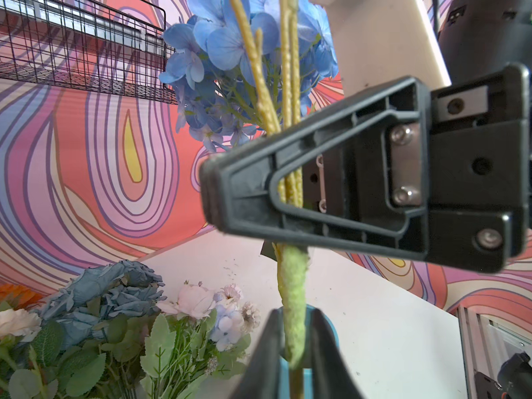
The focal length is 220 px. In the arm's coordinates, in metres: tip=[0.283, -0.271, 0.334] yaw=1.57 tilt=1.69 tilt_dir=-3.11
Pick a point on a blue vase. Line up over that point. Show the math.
Blue vase: at (285, 369)
Where the gripper would land: (293, 325)
Gap right in the image ≈ -0.003 m
Gap up in the image ≈ -0.020 m
Image right, in the arm's axes = (cos(yaw), sin(yaw)) = (cos(1.57), sin(1.57)) = (0.001, 1.000)
Image up, in the arm's axes = (-sin(yaw), cos(yaw)) = (-1.000, 0.001)
Move = gap right * image right + gap up * image up = -0.003 * (0.001, 1.000) + (-0.020) * (-1.000, 0.001) = (0.020, -0.003) m
Goal = tip + move = (0.283, -0.271) + (0.020, -0.003) = (0.303, -0.274) m
Length of the move = sqrt(0.020^2 + (-0.003)^2) = 0.02022 m
Already lined up (within 0.02 m)? 0.02022 >= 0.02, so no
